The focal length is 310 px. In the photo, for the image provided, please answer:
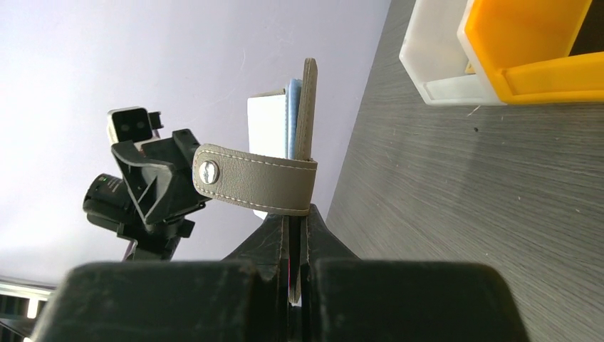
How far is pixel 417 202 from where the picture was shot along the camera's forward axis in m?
0.38

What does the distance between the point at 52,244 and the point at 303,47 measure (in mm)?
817

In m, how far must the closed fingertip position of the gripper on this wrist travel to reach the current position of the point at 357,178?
0.49

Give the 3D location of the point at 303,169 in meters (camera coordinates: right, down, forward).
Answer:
(0.000, -0.001, 0.112)

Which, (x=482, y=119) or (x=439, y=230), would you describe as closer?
(x=482, y=119)

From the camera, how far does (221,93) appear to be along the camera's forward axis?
75.3cm

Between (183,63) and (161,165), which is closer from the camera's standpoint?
(161,165)

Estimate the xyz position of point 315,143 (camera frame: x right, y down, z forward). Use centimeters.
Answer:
(2.9, -7.4, 80.1)

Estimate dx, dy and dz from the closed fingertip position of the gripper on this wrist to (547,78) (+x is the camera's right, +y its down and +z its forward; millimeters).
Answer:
(155, -75, 40)

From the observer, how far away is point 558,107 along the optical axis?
0.733 ft

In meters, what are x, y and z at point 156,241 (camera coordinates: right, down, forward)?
(-0.205, 0.097, 0.425)

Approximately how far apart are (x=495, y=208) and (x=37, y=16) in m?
0.95

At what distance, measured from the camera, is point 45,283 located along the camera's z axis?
811 mm

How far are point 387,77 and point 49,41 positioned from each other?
2.478ft

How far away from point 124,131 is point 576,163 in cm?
43.3

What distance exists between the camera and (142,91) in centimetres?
73.4

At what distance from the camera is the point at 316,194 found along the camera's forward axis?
83.1cm

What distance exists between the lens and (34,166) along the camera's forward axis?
0.75 m

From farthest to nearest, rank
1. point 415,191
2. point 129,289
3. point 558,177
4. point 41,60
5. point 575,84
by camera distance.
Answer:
point 41,60 > point 415,191 > point 558,177 > point 575,84 > point 129,289

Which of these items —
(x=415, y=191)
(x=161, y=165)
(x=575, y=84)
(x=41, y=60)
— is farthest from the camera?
(x=41, y=60)

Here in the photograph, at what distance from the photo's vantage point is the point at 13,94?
71.0 cm

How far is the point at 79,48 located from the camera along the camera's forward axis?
2.301 feet

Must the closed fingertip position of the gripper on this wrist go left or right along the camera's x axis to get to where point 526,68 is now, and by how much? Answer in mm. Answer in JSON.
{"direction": "right", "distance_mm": 150}

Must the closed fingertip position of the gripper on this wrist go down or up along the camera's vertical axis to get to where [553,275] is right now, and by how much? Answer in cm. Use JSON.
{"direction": "down", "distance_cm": 5.0}

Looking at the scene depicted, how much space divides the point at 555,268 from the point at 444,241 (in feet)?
0.38

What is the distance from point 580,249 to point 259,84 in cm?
68.7

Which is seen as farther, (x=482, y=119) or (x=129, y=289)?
(x=482, y=119)
